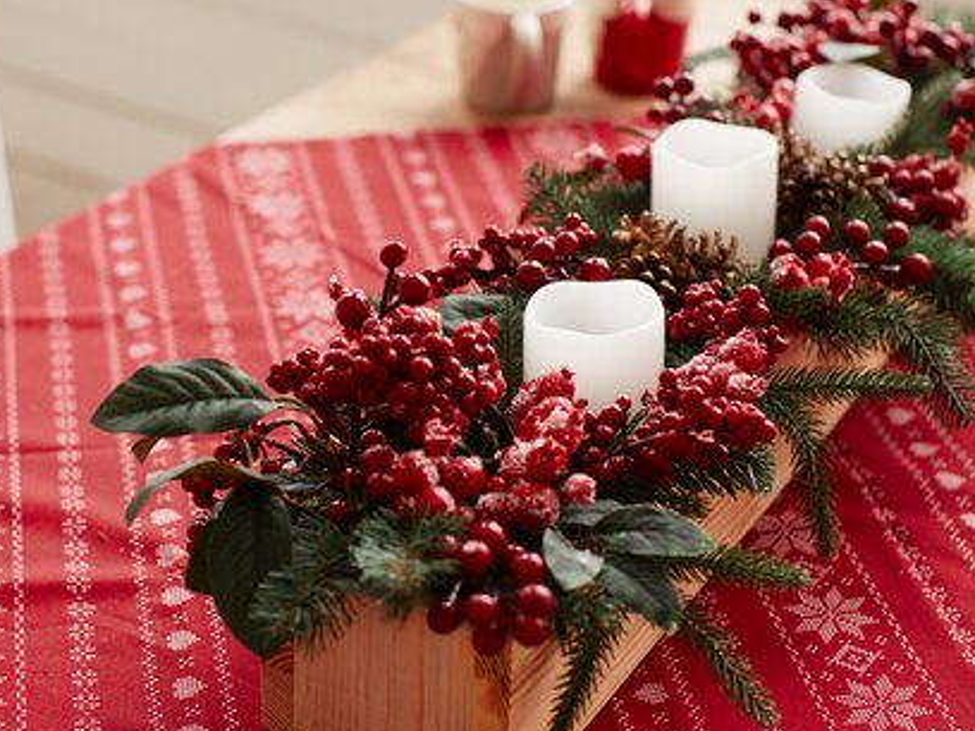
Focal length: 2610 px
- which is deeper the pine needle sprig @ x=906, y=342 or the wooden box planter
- The more distant is the pine needle sprig.
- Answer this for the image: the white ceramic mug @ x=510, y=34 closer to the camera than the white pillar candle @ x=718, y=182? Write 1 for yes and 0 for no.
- 0
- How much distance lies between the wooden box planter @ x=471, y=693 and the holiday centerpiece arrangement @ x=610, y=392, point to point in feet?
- I'd say 0.6 feet.
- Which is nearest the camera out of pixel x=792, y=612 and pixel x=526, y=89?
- Closer: pixel x=792, y=612
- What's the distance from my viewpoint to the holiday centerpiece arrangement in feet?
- Close to 4.2 feet.
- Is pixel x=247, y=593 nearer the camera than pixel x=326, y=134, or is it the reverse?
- Pixel x=247, y=593 is in front.
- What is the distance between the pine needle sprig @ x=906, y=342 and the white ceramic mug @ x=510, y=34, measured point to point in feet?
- I get 1.6 feet.
